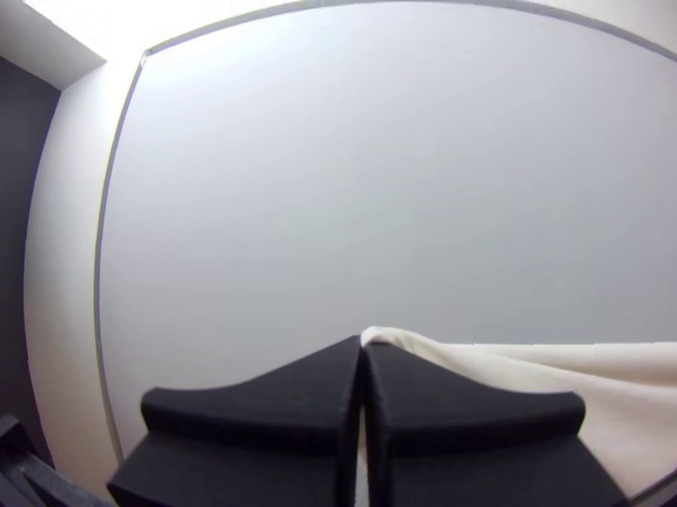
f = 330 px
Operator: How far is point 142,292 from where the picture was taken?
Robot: Along the camera's viewing axis, point 142,292 is 61.4 cm out.
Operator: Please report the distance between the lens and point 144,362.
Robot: The camera's distance to point 144,362 comes out to 59.5 cm.
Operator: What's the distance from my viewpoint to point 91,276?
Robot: The distance from the camera to point 91,276 is 68.4 cm.
